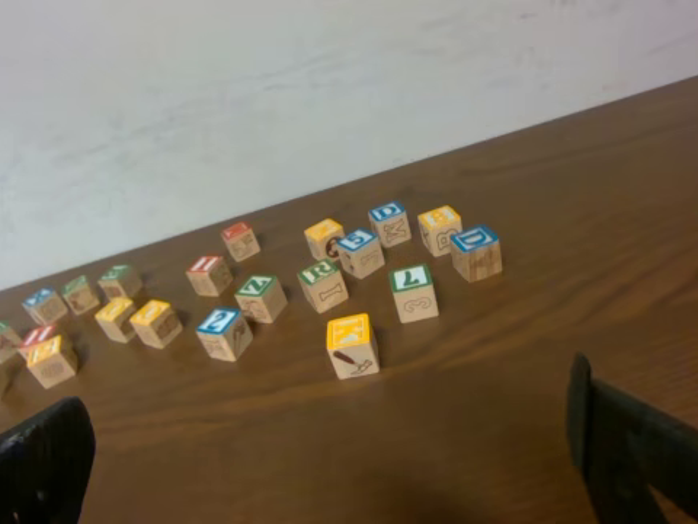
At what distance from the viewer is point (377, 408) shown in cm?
30.7

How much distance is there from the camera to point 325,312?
405 millimetres

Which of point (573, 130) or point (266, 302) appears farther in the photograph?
point (573, 130)

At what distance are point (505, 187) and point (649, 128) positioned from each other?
17.8 cm

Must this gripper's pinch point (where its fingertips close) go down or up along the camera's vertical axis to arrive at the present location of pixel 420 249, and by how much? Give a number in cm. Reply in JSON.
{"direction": "up", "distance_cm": 4.6}

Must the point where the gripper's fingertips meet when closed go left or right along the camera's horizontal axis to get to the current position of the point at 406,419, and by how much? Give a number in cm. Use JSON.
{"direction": "right", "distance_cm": 4.1}

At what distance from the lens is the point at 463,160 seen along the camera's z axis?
588mm

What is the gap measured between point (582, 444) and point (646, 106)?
0.616 meters

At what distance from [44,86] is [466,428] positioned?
22.23 inches

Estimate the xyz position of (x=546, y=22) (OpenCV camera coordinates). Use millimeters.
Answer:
(229, -279, 561)

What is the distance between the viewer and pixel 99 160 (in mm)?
564

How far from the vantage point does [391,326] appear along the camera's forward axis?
0.369 metres

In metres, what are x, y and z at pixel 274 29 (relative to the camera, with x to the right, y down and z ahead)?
(-0.085, -0.261, 0.523)

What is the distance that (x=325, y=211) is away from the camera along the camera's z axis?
0.570m

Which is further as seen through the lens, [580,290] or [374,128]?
[374,128]

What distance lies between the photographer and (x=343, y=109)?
577mm

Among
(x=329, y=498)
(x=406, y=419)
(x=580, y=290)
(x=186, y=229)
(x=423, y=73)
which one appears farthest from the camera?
(x=186, y=229)

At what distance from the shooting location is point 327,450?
0.949 feet

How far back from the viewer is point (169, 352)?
0.411 metres

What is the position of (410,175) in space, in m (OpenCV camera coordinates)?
(0.076, -0.108, 0.595)

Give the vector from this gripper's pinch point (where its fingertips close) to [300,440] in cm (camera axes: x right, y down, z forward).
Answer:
(-2.5, 7.9, 20.5)

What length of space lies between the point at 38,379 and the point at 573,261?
0.485 meters

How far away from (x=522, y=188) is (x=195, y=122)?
381 mm

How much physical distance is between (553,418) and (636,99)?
1.649 feet

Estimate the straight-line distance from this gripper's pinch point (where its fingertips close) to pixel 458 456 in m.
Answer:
0.198

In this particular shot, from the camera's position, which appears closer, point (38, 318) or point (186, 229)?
point (38, 318)

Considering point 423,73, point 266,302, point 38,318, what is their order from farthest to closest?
point 423,73, point 38,318, point 266,302
